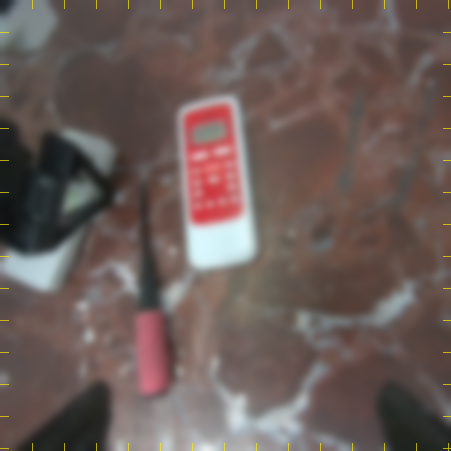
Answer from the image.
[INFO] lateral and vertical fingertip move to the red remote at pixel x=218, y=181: left 1.5 cm, up 3.1 cm
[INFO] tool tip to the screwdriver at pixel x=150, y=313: 12.3 cm
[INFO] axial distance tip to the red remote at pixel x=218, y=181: 14.5 cm
